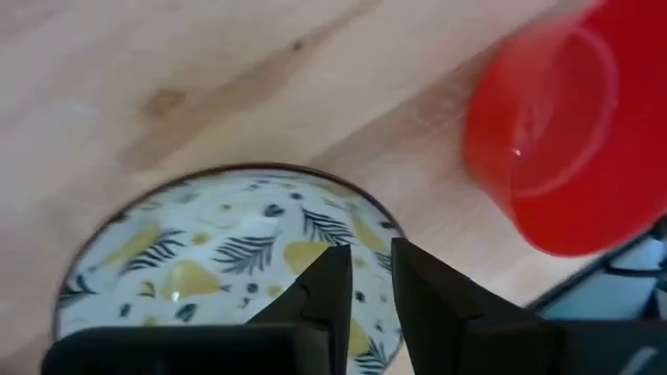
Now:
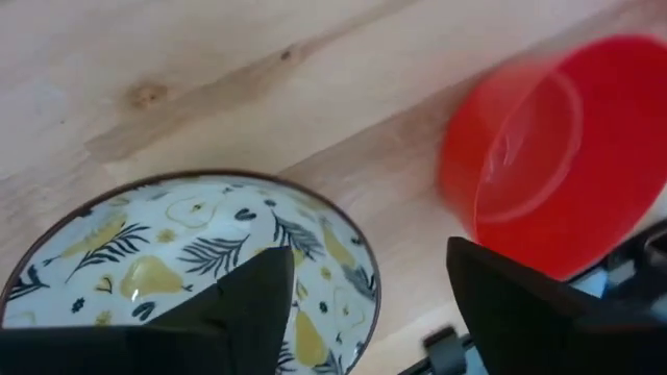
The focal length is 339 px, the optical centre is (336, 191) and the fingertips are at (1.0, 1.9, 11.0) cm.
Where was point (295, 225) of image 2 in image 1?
[324, 216]
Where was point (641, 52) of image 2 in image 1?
out of view
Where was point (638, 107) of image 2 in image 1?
out of view
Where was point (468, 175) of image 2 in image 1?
[494, 151]
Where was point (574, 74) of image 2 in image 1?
[602, 26]
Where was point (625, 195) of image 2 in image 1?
out of view
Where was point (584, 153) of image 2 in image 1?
[622, 111]
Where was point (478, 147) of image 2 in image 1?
[503, 119]
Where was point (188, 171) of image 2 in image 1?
[214, 168]
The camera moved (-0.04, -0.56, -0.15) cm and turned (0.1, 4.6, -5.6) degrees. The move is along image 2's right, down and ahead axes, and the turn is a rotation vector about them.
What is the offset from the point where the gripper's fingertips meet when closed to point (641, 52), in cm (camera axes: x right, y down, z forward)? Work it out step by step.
Same point in image 1: out of view, so can't triangulate
Estimated depth ≈ 14.6 cm
Right of the camera ≈ 13.3 cm
Down from the camera ≈ -6.1 cm
From the fingertips = (right, down, depth) − fingertips = (13.3, -6.1, 14.6) − (1.0, 1.9, 11.0) = (12.3, -8.0, 3.6) cm
Between the fingers? no
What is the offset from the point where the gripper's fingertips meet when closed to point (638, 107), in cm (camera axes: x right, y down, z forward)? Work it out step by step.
Same point in image 1: out of view, so can't triangulate
Estimated depth ≈ 16.7 cm
Right of the camera ≈ 15.1 cm
Down from the camera ≈ -4.2 cm
From the fingertips = (right, down, depth) − fingertips = (15.1, -4.2, 16.7) − (1.0, 1.9, 11.0) = (14.1, -6.1, 5.7) cm
Between the fingers? no
